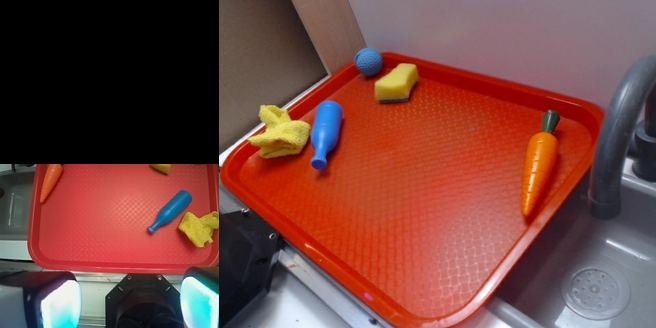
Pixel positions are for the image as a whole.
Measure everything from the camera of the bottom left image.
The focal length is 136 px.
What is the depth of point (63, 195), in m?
0.320
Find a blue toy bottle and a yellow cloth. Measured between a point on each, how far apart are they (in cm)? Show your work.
Blue toy bottle: at (170, 211), depth: about 27.2 cm
Yellow cloth: at (201, 226), depth: about 25.5 cm
Gap across the image: about 6.3 cm
Depth gap = 27.2 - 25.5 = 1.7 cm
Distance = sqrt(gap across the image^2 + depth gap^2) = sqrt(6.3^2 + 1.7^2) = 6.5 cm
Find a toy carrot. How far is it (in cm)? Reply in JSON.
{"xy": [51, 181], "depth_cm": 31.3}
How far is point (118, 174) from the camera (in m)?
0.320
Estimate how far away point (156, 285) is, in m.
0.276
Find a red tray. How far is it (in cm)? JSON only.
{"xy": [102, 237], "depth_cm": 30.6}
